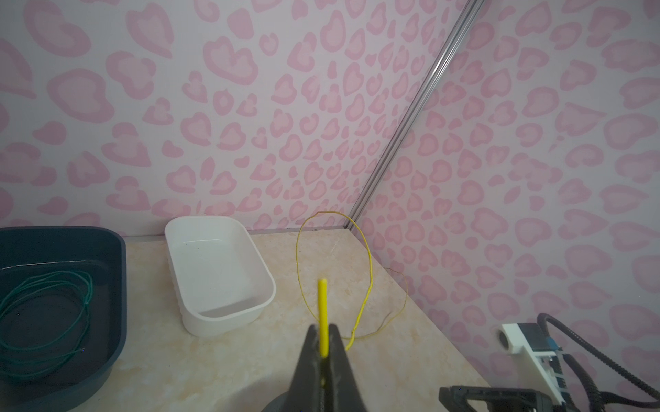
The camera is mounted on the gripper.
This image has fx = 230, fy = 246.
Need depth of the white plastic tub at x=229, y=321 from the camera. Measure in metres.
Close to 0.373 m.
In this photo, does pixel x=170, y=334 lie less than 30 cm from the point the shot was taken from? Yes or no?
No.
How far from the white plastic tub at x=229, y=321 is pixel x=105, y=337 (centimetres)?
Close to 16.3 cm.
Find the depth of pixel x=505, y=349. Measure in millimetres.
Roughly 300 mm from the viewpoint.
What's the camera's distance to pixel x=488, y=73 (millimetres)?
That's 673 mm.
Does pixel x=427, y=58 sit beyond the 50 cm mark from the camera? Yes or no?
Yes.
